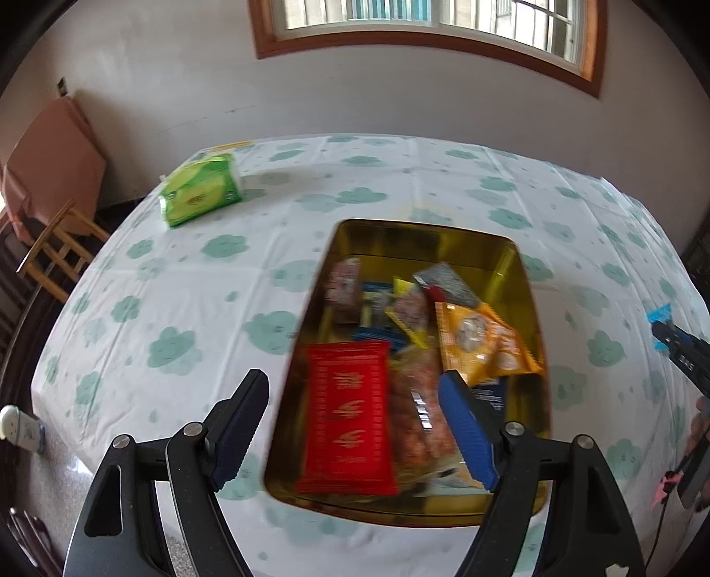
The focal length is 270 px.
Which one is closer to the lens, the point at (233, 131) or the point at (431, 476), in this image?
The point at (431, 476).
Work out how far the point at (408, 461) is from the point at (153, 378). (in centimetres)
24.5 centimeters.
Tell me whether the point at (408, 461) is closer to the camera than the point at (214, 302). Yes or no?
Yes.
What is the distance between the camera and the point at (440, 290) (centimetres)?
22.3 centimeters.
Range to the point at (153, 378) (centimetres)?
21.4 centimeters.
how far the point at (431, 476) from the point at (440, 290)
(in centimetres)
14.6 centimeters.
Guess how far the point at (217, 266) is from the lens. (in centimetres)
29.8 centimeters.
